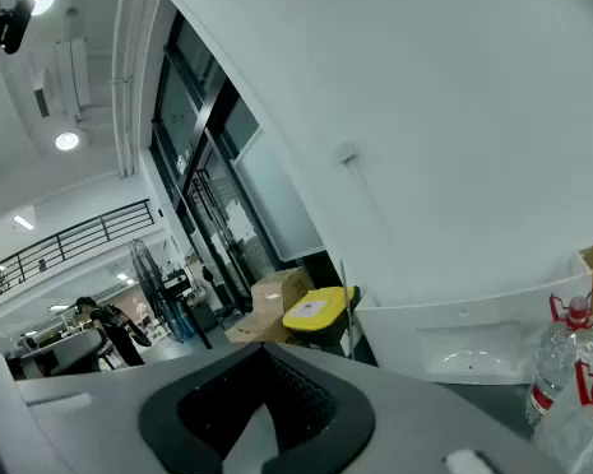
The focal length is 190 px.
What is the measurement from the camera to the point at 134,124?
2.802 meters

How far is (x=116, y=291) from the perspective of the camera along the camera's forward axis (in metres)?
3.684

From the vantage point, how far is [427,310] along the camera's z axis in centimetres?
70.6

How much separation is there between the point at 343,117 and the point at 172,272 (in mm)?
1394

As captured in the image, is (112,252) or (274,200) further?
(112,252)

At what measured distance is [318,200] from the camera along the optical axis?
112.6 centimetres

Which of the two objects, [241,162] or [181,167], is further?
[181,167]

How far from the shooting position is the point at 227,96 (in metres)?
1.642

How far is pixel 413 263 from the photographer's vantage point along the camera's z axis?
0.899 meters

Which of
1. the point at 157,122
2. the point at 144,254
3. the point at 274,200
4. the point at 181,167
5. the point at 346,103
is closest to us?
the point at 346,103

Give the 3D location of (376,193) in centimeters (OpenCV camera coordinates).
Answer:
(38.8, -21.2, 90.9)

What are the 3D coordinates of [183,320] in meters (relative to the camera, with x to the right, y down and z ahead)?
(-2.095, 1.564, 3.010)

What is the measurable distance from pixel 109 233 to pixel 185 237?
1.939 meters

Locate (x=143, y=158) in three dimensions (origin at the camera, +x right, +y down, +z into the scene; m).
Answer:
(-3.375, -1.866, 3.405)

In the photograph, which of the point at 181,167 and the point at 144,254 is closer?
the point at 144,254

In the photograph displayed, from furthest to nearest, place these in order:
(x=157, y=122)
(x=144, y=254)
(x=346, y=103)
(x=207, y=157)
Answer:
(x=157, y=122) > (x=207, y=157) > (x=144, y=254) > (x=346, y=103)

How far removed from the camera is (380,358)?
3.153 ft

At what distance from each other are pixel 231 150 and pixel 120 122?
301.7cm

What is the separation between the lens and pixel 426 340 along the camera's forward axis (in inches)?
29.32

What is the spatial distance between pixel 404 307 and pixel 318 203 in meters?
0.701

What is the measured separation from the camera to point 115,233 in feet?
10.750

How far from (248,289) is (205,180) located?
1682 mm

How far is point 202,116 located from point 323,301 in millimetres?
2251
